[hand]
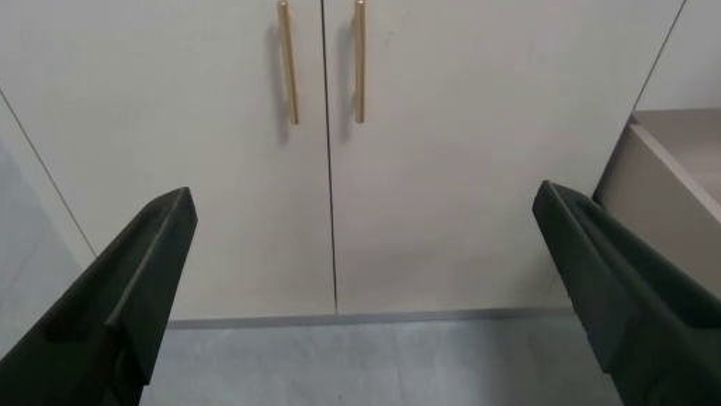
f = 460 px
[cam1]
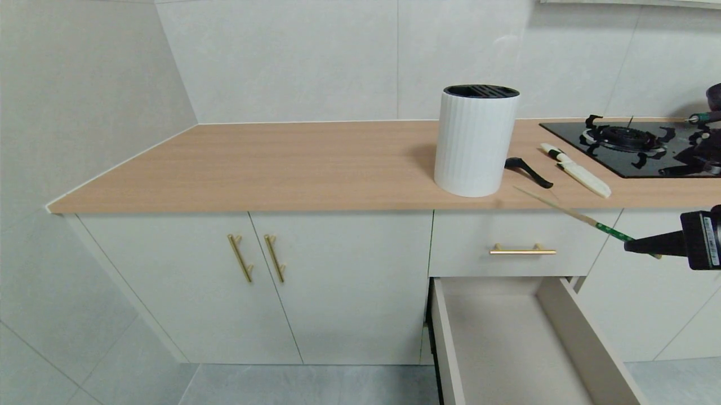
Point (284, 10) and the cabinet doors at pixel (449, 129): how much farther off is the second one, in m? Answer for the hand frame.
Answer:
Estimated 0.139 meters.
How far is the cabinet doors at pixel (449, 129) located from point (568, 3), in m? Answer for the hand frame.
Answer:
0.198 meters or so.
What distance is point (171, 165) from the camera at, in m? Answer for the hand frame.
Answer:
The camera is 0.639 meters from point (171, 165).
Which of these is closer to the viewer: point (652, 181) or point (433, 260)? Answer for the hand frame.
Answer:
I'd say point (652, 181).
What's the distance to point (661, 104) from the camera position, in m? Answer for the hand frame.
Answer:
It's about 0.635 meters away.
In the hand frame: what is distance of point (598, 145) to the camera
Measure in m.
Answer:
The depth is 0.674 meters.
